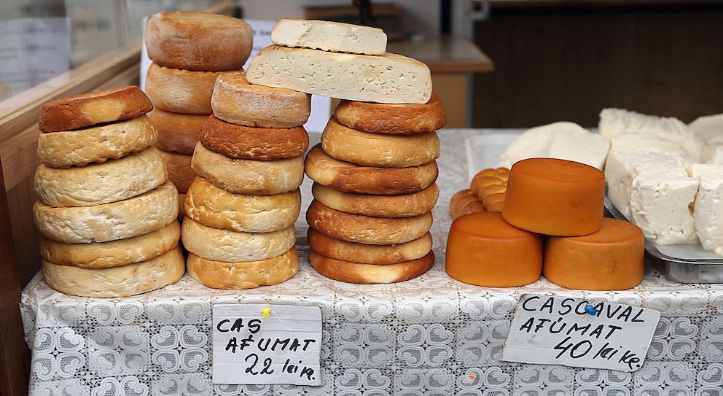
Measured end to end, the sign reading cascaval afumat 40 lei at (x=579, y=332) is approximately 158mm.
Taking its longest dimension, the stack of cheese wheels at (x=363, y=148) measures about 300mm.
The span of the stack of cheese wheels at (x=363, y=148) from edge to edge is 162mm.
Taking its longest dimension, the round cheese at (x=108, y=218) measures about 154mm.
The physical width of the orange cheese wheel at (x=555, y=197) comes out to 111mm.
